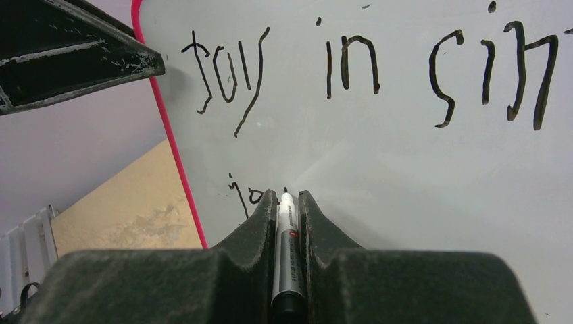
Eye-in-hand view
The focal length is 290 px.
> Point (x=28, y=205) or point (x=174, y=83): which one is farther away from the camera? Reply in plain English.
Depth comparison of point (x=28, y=205) and point (x=174, y=83): the farther is point (x=28, y=205).
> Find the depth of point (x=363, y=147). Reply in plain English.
Point (x=363, y=147) appears at a camera distance of 173 mm.
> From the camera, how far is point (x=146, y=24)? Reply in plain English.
In this image, the depth of point (x=146, y=24) is roughly 198 mm.
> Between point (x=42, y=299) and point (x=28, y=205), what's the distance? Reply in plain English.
As the crow flies, point (x=42, y=299) to point (x=28, y=205) is 650 mm.
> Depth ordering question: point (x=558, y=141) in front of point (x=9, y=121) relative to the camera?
yes
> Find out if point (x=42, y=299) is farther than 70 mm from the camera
no
